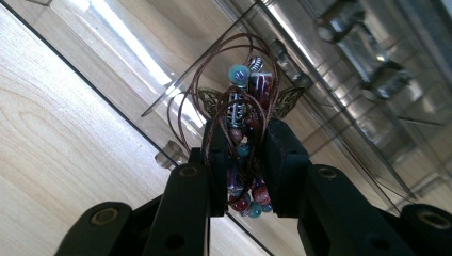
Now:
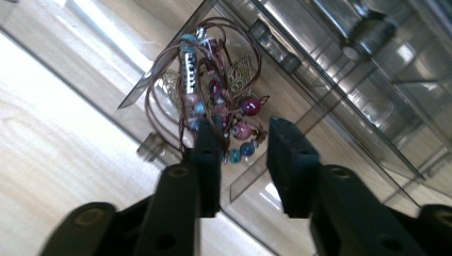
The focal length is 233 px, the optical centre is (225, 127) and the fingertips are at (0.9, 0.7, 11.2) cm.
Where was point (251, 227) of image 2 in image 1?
[250, 230]
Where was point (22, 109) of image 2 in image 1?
[39, 104]
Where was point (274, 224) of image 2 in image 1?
[272, 228]
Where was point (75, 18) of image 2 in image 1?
[97, 21]
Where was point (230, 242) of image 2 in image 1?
[229, 243]
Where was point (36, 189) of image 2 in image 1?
[47, 181]
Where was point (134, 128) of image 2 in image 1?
[154, 135]
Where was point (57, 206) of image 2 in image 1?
[66, 199]
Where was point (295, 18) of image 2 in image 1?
[311, 40]
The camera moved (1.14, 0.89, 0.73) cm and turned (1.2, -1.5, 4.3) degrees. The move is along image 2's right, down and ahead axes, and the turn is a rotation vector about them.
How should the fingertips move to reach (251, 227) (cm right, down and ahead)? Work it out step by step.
Same point in image 1: (250, 230)
Lens distortion: small
Corrected for the turn = (250, 230) rotated by (-1.2, 1.5, -4.3) degrees = (264, 234)
Shift in x = 264 - 251 = 13 px
Pixels from centre = 264 - 225 = 39 px
Depth = (focal length · move right - pixels from centre · move ahead) / shift = (233 · 1.14 - 39 · 0.73) / 13 = (265.62 - 28.47) / 13 = 237.15 / 13 = 18.2 cm
Right of the camera = (x - centre x) · depth / focal length = (251 - 225) · 18.2 / 233 = 2.0 cm
Down from the camera = (y - centre y) · depth / focal length = (227 - 127) · 18.2 / 233 = 7.8 cm
Offset = (right, down, depth) - fingertips = (2.0, 7.8, 18.2) - (0.9, 0.7, 11.2) = (1.1, 7.1, 7.0) cm
Would the fingertips close on that exact spot? no
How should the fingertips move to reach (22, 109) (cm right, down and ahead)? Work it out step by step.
Same point in image 1: (39, 104)
Lens distortion: small
Corrected for the turn = (39, 104) rotated by (-1.2, 1.5, -4.3) degrees = (48, 123)
Shift in x = 48 - 22 = 26 px
Pixels from centre = 48 - 225 = -177 px
Depth = (focal length · move right - pixels from centre · move ahead) / shift = (233 · 1.14 - (-177) · 0.73) / 26 = (265.62 - (-129.21)) / 26 = 394.83 / 26 = 15.2 cm
Right of the camera ≈ -13.4 cm
Down from the camera ≈ -1.2 cm
Offset = (right, down, depth) - fingertips = (-13.4, -1.2, 15.2) - (0.9, 0.7, 11.2) = (-14.3, -1.9, 4.0) cm
Would the fingertips close on that exact spot? no
